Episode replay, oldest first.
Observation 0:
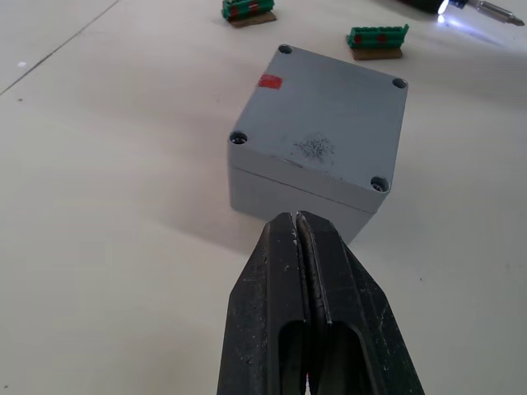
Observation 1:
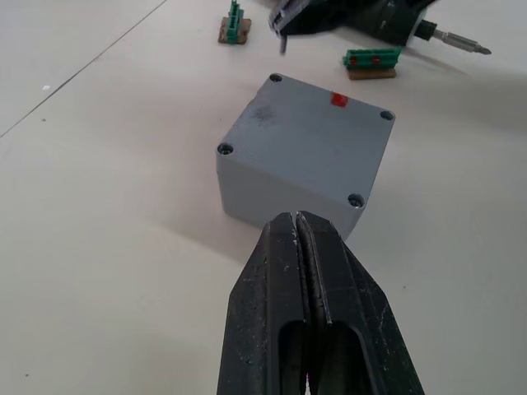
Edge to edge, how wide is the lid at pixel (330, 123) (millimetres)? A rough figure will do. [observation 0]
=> Around 69 mm.
